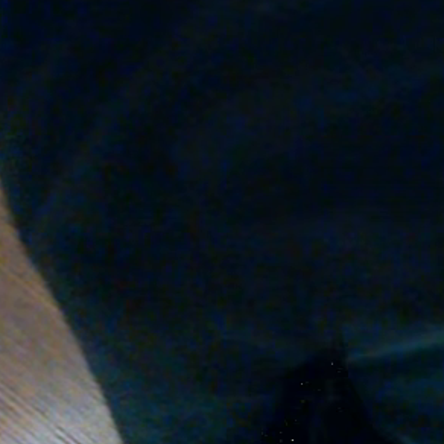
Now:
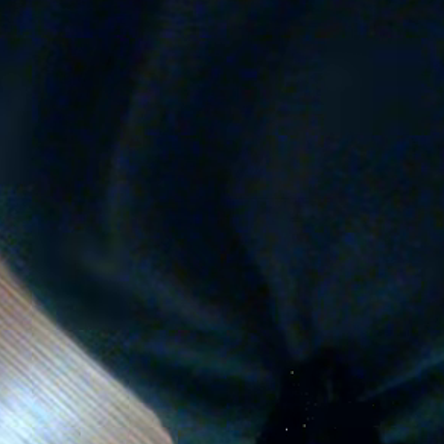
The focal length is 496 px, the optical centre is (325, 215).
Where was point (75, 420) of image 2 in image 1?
out of view
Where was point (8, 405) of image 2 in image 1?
out of view
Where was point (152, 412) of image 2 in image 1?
out of view
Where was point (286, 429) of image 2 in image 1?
on the gripper
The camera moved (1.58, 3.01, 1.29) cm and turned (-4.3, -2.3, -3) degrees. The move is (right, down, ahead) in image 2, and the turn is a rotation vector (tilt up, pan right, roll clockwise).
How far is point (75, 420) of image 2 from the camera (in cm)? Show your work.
Match in image 1: out of view, so can't triangulate
Depth by eye ≈ 11.9 cm
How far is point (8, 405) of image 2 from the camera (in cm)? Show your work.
Match in image 1: out of view, so can't triangulate
Depth by eye ≈ 12.2 cm
